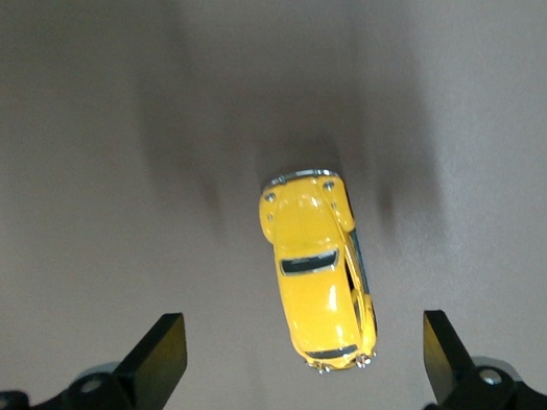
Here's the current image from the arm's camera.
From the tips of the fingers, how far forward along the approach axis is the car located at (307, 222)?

0.026 metres.

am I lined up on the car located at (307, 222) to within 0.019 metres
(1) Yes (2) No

(2) No

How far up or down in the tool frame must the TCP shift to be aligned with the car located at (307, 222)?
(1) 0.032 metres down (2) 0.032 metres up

(2) 0.032 metres up

